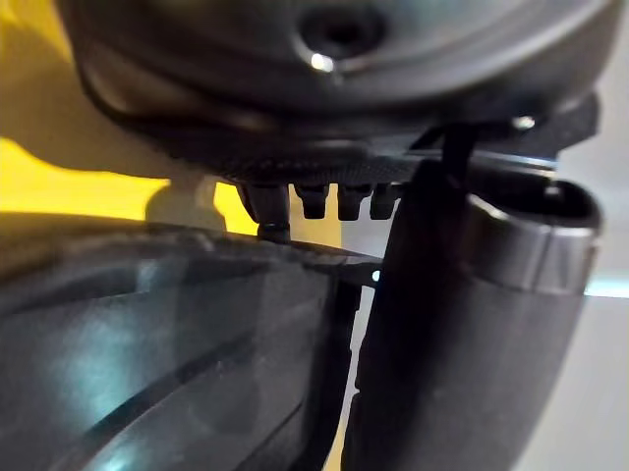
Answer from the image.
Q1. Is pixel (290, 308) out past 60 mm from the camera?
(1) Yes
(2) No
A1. 1

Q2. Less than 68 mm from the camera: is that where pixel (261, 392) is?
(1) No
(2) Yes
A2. 1

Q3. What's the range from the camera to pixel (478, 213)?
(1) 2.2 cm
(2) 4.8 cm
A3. 2

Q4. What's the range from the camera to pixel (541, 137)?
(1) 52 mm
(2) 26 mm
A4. 1

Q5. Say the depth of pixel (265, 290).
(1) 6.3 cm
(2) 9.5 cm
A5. 2

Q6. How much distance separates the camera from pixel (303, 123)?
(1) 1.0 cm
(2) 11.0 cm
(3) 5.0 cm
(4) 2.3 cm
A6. 3

